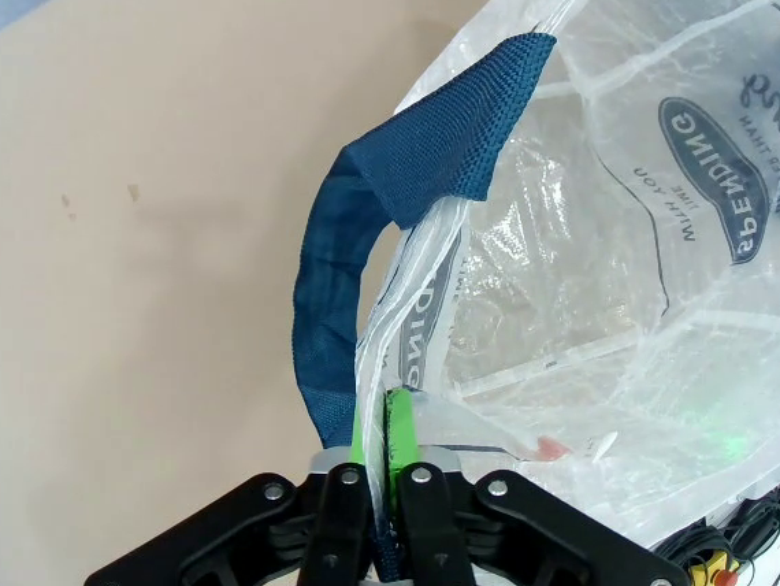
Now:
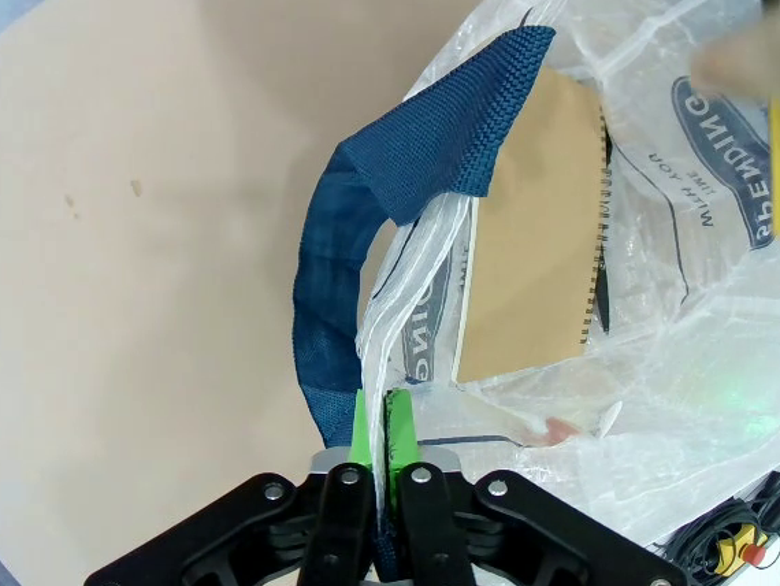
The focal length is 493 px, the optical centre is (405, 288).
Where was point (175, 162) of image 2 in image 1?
[169, 174]
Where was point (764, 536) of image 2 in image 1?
[736, 562]
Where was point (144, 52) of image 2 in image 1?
[144, 63]
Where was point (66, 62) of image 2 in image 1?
[66, 67]
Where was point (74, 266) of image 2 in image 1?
[62, 272]
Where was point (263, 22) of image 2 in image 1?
[263, 41]
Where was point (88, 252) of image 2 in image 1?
[77, 259]
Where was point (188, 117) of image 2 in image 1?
[184, 130]
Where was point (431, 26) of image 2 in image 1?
[426, 55]
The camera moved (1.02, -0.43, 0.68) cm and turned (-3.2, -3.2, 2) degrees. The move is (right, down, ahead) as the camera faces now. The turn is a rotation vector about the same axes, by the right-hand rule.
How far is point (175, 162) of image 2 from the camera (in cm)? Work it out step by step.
In image 1: (169, 174)
Lens distortion: too large to triangulate
Depth by eye ≈ 33.2 cm
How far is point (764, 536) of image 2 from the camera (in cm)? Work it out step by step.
In image 1: (736, 562)
Lens distortion: too large to triangulate
Depth by eye ≈ 67.2 cm
